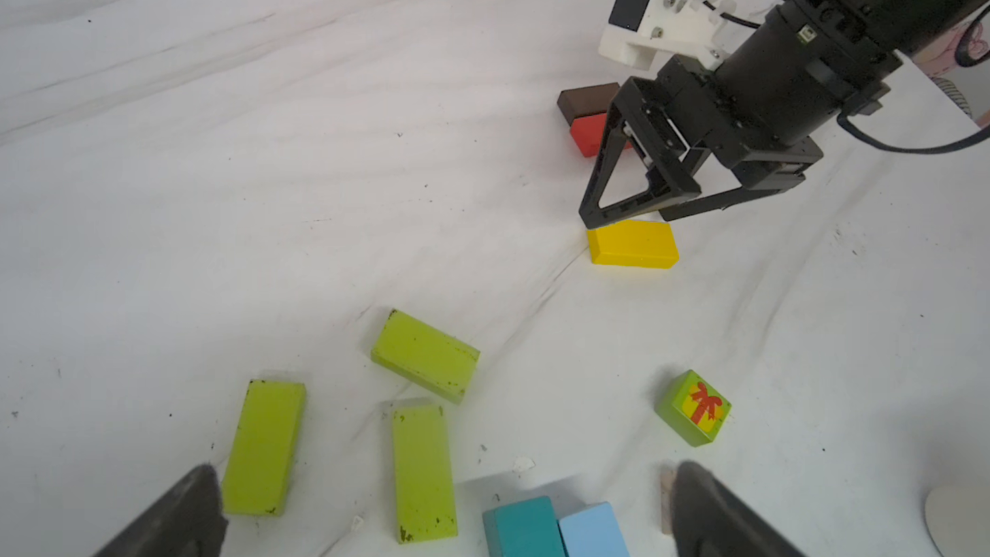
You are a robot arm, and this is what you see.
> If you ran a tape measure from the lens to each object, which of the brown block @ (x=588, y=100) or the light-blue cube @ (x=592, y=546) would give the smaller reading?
The light-blue cube.
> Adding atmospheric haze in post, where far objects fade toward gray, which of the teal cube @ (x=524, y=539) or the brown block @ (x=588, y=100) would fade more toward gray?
The brown block.
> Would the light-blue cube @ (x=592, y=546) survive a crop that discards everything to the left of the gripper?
Yes.
